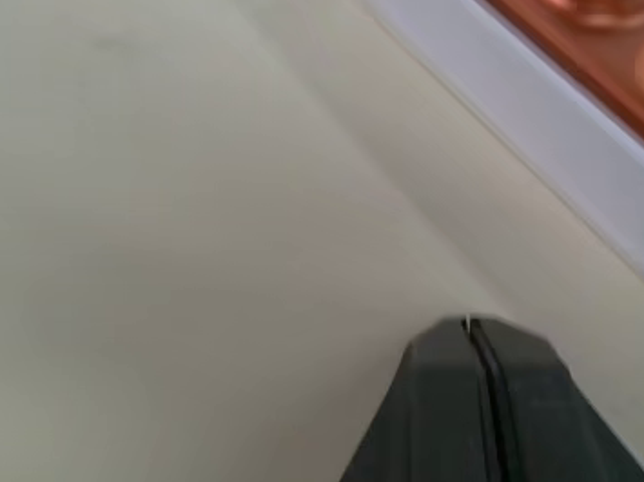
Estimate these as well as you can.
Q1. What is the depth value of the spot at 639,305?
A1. 10.3 centimeters

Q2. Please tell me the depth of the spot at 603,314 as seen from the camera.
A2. 10.2 centimeters

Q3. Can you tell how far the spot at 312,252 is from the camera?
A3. 10.9 centimeters

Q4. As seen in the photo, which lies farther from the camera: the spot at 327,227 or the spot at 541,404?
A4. the spot at 327,227

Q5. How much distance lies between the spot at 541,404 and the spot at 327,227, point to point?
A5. 5.1 centimeters

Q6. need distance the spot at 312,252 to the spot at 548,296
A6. 3.6 centimeters

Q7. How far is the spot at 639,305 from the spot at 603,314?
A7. 0.6 centimeters

